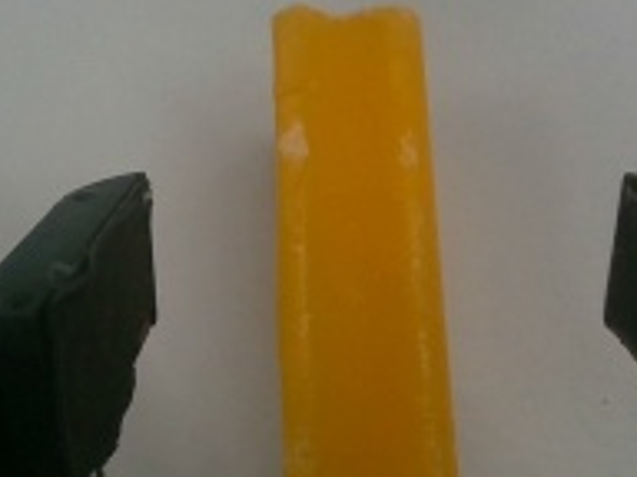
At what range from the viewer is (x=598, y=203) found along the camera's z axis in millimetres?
193

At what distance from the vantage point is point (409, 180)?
12.6cm

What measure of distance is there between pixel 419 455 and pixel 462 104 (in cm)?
10.9

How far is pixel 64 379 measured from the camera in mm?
71

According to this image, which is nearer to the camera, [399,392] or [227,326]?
[399,392]

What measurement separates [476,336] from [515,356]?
0.43 inches

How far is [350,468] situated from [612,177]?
0.118 m

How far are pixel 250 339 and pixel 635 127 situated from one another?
119 millimetres

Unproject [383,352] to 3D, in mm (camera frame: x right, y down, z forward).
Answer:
(11, 19, 121)

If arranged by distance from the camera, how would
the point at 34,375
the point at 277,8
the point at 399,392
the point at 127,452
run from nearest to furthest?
the point at 34,375
the point at 399,392
the point at 127,452
the point at 277,8

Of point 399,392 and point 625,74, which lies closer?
point 399,392

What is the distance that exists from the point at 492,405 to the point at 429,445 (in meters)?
0.068

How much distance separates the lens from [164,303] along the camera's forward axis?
18.9 cm

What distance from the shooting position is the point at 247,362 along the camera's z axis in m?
0.185

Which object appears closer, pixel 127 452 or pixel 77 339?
pixel 77 339

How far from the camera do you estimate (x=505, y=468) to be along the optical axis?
0.591 feet

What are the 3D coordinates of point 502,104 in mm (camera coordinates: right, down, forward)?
(51, -37, 198)

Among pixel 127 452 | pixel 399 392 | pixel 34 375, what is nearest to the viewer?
pixel 34 375

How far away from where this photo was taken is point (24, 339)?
2.69 inches

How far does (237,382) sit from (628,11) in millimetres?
151

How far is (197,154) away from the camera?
196mm

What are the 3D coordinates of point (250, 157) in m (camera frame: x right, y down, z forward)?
(-0.018, -0.022, 0.196)

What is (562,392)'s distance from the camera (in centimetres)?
18.3
